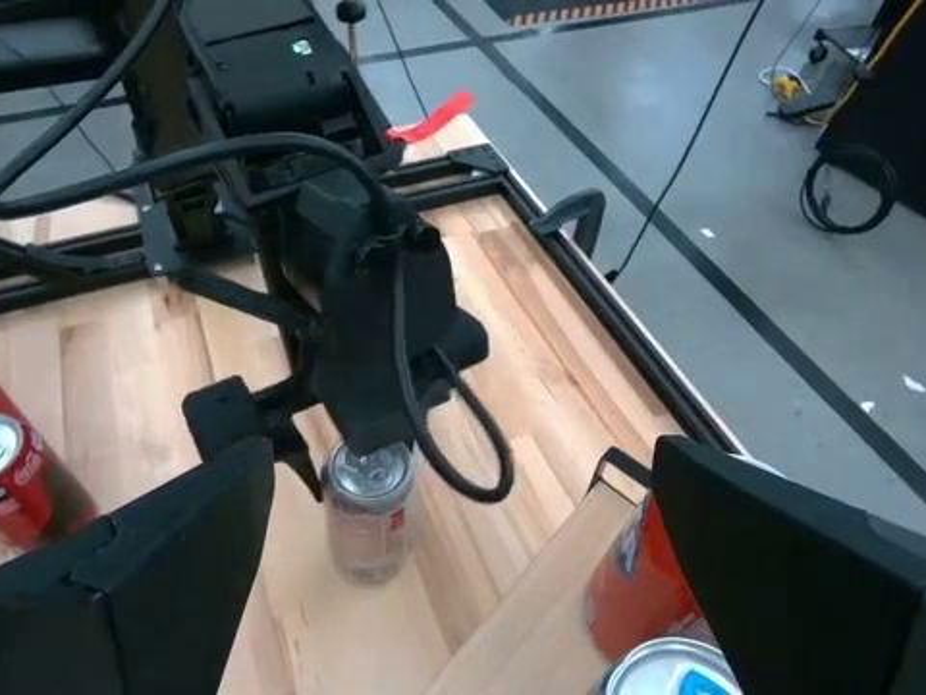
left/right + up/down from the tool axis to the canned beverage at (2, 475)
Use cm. left 27.4 centimeters, then down 15.9 centimeters
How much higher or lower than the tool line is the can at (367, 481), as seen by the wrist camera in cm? down 16.4 centimeters
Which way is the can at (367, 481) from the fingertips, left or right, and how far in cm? left 3.9 centimeters
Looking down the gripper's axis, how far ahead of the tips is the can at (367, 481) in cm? approx. 25.2 centimeters
